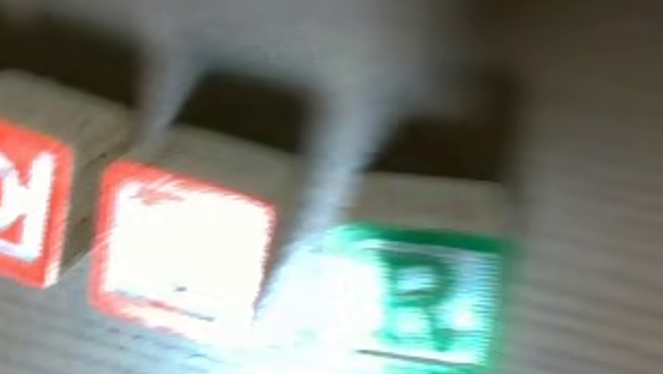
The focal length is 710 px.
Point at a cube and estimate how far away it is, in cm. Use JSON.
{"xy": [190, 203], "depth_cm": 12.4}
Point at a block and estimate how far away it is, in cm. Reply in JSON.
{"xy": [20, 138], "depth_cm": 12.4}
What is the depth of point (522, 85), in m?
0.137
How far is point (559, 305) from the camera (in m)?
0.152
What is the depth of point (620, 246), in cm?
14.5
